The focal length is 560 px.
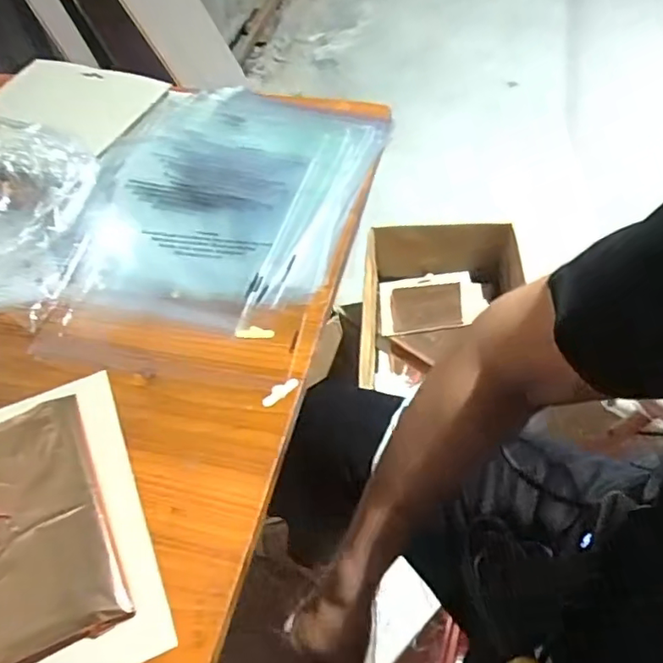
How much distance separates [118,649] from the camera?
11.14 inches

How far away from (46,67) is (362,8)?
6.663ft

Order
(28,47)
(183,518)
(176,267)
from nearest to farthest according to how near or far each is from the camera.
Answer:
(183,518), (176,267), (28,47)

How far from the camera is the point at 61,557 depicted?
0.301 m

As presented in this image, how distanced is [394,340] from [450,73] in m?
1.545

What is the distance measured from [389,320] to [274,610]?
25.85 inches

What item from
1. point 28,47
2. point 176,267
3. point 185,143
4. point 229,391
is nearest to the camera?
point 229,391

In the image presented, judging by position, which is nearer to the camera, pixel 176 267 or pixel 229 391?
pixel 229 391

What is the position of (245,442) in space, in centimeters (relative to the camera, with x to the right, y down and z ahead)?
(-5.5, 7.1, 35.4)

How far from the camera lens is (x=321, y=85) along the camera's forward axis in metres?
2.129

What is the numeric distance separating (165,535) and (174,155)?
351 millimetres

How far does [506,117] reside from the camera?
95.76 inches

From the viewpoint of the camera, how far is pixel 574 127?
98.53 inches

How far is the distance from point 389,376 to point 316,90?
1.442m

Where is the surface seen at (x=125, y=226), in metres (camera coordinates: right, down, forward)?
(-0.171, -0.087, 0.461)

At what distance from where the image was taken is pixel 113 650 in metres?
0.283

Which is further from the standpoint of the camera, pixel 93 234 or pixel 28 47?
pixel 28 47

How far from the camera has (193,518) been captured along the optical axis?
1.073 ft

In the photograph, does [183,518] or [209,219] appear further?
[209,219]

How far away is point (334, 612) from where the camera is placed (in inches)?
16.53

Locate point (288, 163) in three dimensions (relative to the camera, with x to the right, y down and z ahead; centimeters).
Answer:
(-3.9, -15.2, 50.6)

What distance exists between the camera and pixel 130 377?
1.275 feet

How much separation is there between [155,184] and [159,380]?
0.203 meters
